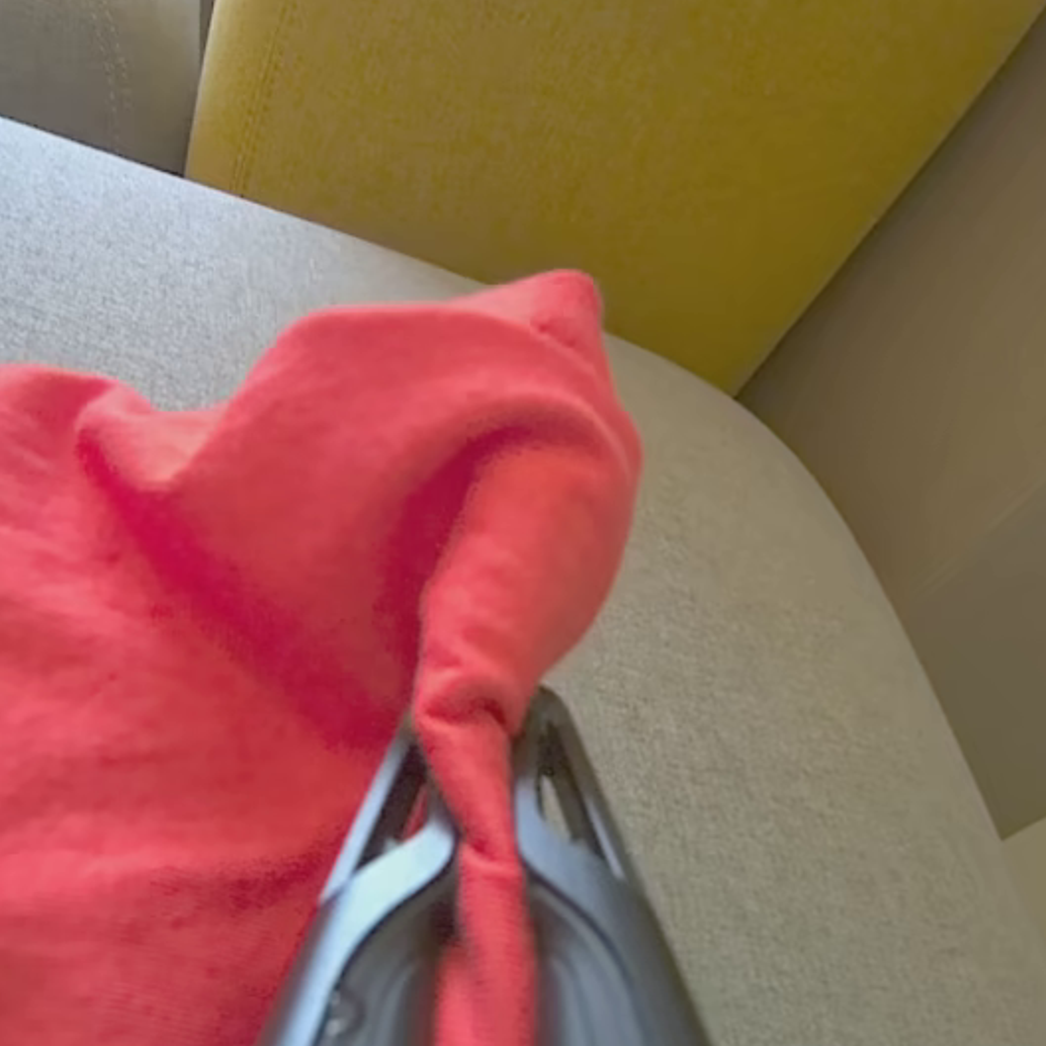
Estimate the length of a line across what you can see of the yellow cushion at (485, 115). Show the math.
True size ≈ 32.7 cm
Edge pixels: (196, 115), (958, 115)
Apparent size = 958 - 196 = 762 px
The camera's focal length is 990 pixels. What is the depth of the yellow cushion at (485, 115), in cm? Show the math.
Depth = focal length × true size / apparent size = 990 × 32.7 / 762 = 42.5 cm
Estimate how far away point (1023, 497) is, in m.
0.37
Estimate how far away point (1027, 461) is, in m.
0.37
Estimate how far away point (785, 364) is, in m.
0.49
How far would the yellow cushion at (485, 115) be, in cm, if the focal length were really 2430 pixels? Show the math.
Depth = focal length × true size / apparent size = 2430 × 32.7 / 762 = 104.3 cm
